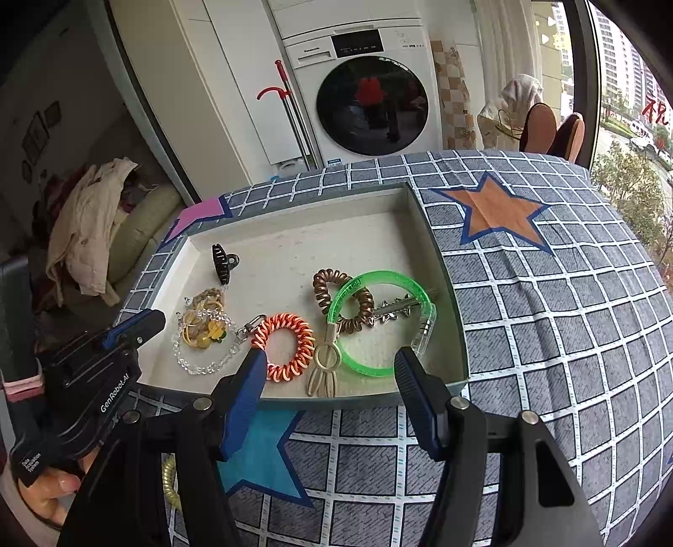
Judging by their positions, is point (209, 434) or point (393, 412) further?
point (393, 412)

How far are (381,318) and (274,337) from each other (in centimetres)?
8.7

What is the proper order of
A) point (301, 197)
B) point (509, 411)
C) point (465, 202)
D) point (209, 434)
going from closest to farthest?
point (209, 434) < point (509, 411) < point (465, 202) < point (301, 197)

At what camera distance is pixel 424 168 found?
325 millimetres

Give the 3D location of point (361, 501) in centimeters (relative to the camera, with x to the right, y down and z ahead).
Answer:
(1.9, 12.9, 11.6)

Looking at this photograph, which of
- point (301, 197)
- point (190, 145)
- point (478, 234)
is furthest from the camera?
point (190, 145)

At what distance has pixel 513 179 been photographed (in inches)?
10.49

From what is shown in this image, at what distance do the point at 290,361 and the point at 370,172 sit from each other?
28.3cm

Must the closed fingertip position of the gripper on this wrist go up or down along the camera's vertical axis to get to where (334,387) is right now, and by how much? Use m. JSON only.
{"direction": "down", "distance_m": 0.030}

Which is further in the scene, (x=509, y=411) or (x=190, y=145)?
(x=190, y=145)

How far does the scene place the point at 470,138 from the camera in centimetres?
99.7

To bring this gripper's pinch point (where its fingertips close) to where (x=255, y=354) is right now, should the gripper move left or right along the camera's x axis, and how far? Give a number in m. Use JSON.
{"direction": "left", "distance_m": 0.034}

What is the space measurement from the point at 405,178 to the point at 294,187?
0.17 m

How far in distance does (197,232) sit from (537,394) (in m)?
0.40

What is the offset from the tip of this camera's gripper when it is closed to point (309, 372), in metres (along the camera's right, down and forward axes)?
(-0.015, 0.025, 0.050)

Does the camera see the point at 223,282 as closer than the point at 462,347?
No

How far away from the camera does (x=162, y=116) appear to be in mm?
676

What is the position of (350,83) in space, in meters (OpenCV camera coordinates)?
(0.086, -0.852, 0.831)

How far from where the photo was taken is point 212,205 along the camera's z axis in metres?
0.42

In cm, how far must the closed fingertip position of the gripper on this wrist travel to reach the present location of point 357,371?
4.0

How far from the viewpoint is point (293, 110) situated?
2.610ft

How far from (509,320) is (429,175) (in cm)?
23.2

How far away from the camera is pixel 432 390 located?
81mm

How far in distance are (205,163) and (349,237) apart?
0.92m

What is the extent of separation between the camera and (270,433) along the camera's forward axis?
0.519ft

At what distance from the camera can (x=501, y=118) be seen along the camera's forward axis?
1.889ft

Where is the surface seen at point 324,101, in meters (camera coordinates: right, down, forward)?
(-0.020, -0.801, 0.906)
